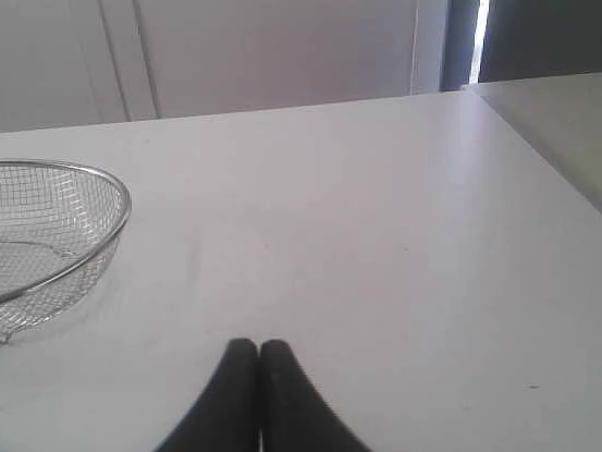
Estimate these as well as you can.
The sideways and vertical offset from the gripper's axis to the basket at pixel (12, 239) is 21 cm to the left and 9 cm down.
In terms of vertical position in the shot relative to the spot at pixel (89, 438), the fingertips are further up.
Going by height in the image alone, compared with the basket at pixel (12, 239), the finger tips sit lower.
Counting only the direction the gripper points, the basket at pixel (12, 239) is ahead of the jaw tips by 35 cm.
